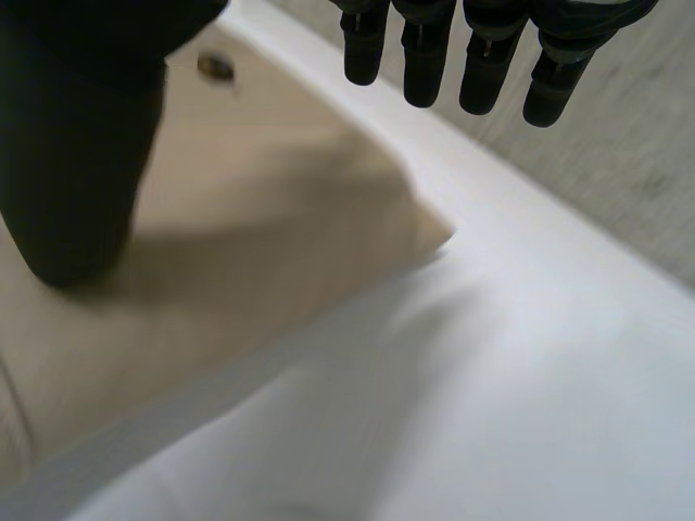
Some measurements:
**Question:** Let me know the depth of the point at x=630, y=471. Use centimeters. Roughly is fine. Reply in plain English.
**Answer:** 20 cm or so.

**Question:** how far is it the point at x=178, y=391 to the point at x=264, y=473
Use centimeters. Roughly is fine. Reply in plain English.
**Answer:** Around 4 cm.

**Question:** Can you tell if the point at x=264, y=473 is closer to the camera than the point at x=325, y=403?
**Answer:** Yep.

